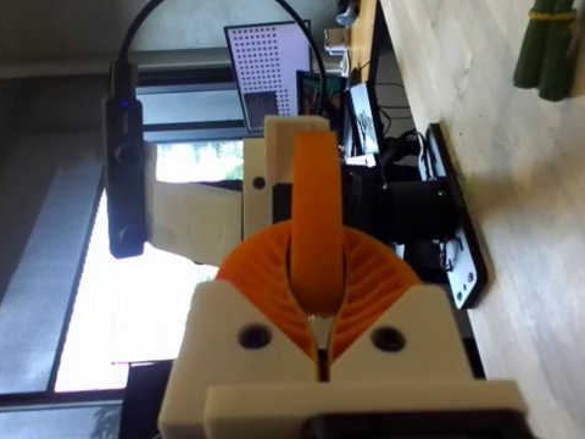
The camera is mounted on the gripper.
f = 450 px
distance camera to pixel (196, 151) = 3.102 meters
camera range to pixel (579, 190) = 0.241 meters
viewer distance to pixel (562, 334) = 0.267 meters
depth at pixel (541, 181) = 0.277 meters
dist pixel (196, 151) to pixel (579, 190) = 3.010 meters
